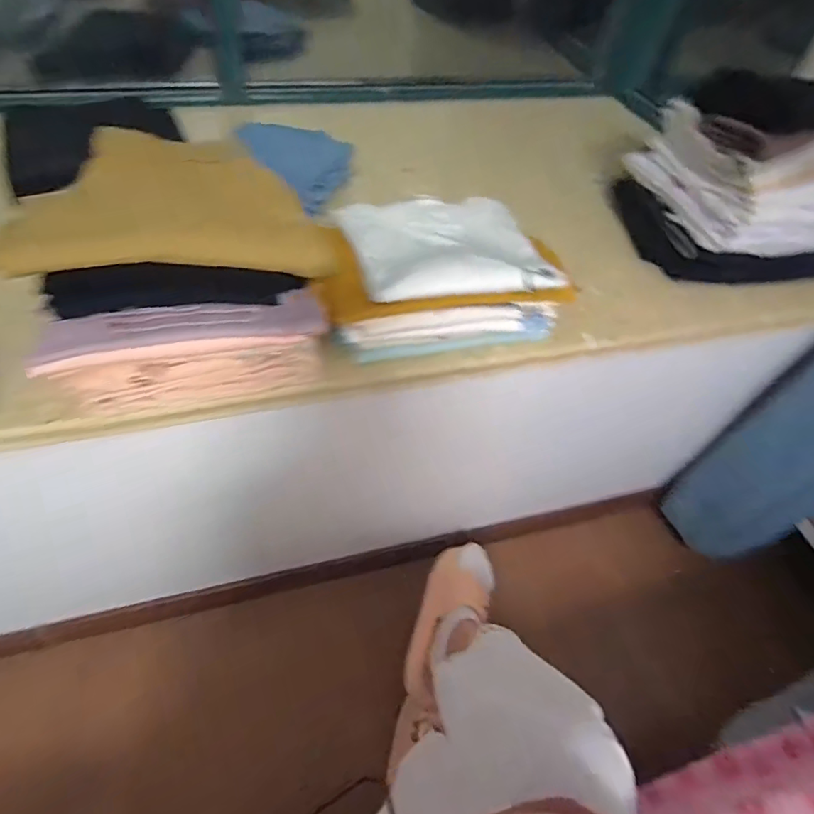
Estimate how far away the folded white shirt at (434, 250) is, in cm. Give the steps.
Endpoints: (331, 217), (566, 285)
True span ≈ 29.9 cm
Apparent span = √((566 - 331)² + (285 - 217)²) = 245 px
Focal length ≈ 520 px
Distance from the camera = focal length × true span / apparent span = 520 × 29.9 / 245 = 63.5 cm
